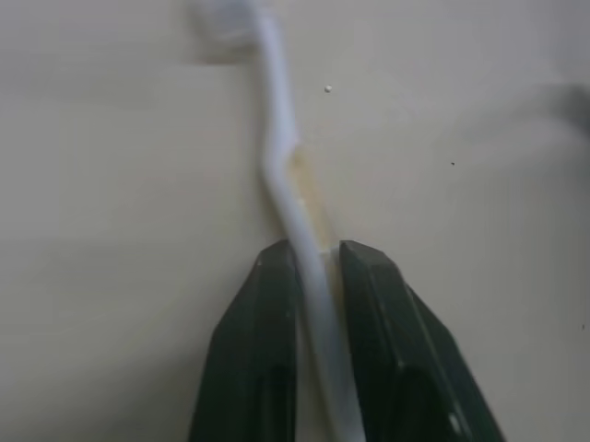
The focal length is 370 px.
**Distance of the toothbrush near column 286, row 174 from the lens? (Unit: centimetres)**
9.8

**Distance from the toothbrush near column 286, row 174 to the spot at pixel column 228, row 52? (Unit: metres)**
0.042

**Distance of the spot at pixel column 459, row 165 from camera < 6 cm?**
no

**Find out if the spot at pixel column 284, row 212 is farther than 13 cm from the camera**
no

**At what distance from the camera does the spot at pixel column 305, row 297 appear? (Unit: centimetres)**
8.8

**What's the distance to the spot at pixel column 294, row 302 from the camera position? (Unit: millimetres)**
68

